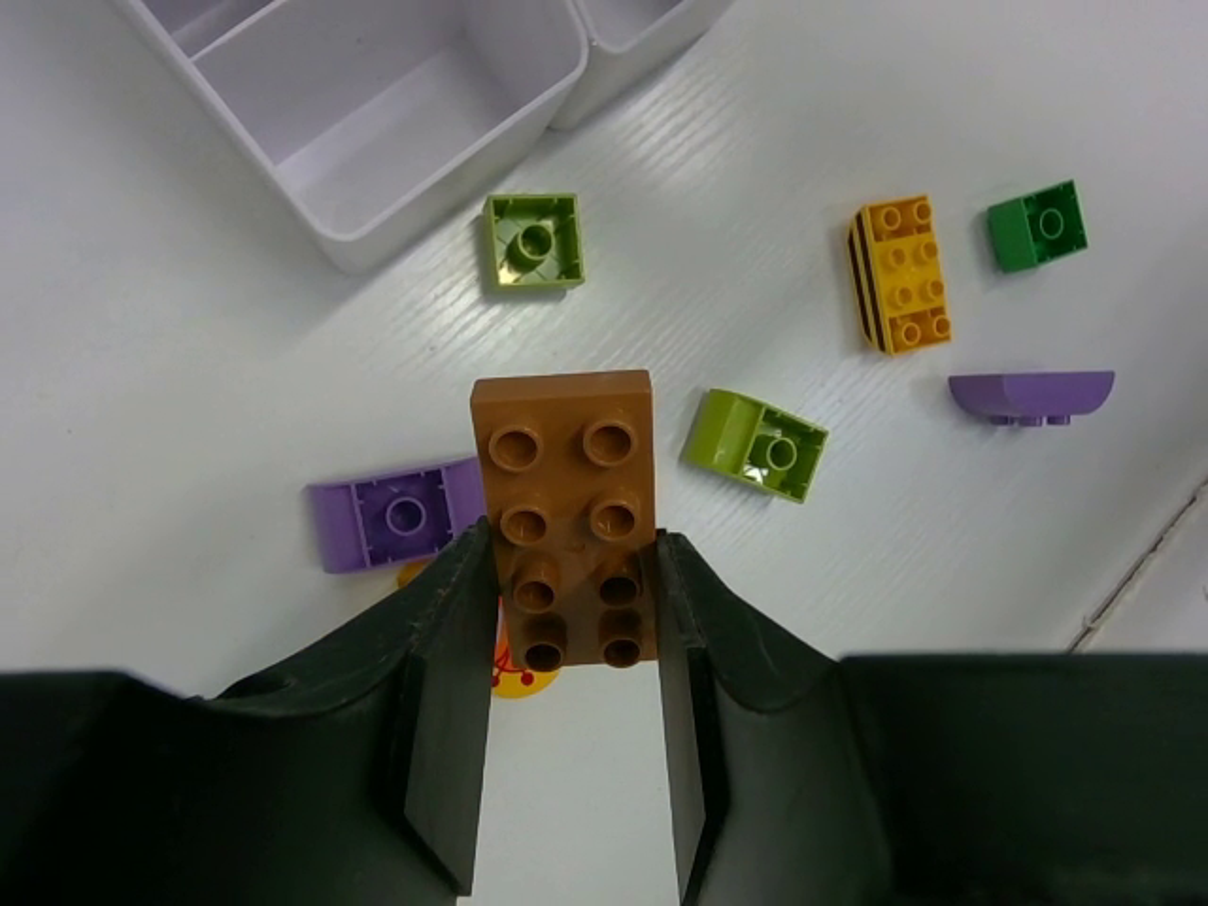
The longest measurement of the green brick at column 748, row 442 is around 5.2cm.
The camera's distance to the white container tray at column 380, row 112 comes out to 26.0cm.
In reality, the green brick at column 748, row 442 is 3.2cm wide.
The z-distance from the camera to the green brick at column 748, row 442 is 28.9cm.
